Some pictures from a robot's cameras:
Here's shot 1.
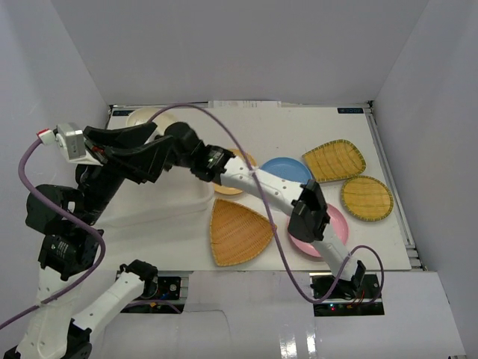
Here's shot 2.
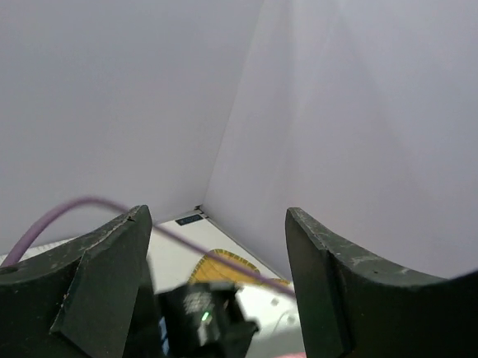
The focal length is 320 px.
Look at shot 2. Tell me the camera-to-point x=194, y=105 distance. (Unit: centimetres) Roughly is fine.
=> About 95 centimetres
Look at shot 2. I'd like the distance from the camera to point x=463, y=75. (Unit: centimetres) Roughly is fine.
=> About 68 centimetres
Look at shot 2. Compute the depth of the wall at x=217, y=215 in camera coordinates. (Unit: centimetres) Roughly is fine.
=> About 119 centimetres
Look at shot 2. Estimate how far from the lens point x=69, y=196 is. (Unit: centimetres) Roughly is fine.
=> About 80 centimetres
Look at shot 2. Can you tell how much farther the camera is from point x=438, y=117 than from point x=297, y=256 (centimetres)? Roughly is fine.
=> About 59 centimetres
